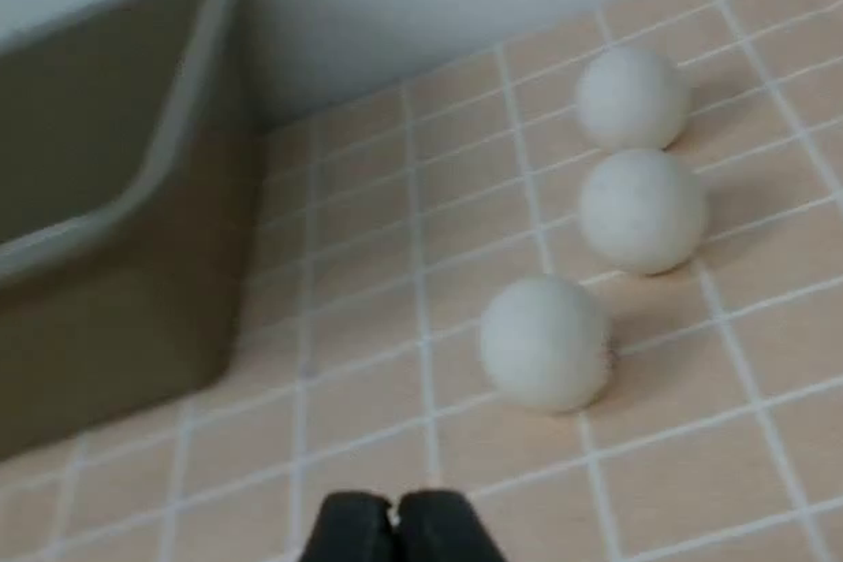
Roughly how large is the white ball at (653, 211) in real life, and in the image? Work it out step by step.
Actual size ≈ 3.9 cm
Endpoints: (578, 211), (707, 211)
Size in pixels = 707 − 578 = 129 px
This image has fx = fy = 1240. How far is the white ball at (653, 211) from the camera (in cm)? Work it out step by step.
Distance = focal length × actual size ÷ size in pixels = 1240 × 3.9 ÷ 129 = 37.5 cm
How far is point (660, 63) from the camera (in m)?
0.44
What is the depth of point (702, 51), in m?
0.50
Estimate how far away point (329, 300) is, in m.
0.48
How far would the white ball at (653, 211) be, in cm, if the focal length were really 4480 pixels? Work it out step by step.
Distance = focal length × actual size ÷ size in pixels = 4480 × 3.9 ÷ 129 = 135.4 cm
